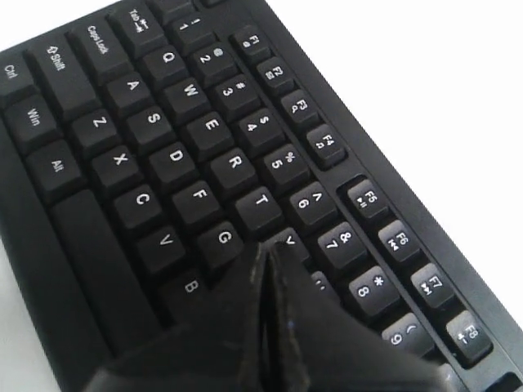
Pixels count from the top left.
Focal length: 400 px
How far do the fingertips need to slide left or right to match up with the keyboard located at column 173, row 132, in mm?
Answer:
Around 36 mm to the left.
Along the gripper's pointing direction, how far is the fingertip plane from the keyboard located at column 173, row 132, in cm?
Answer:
5.8 cm in the pointing direction.
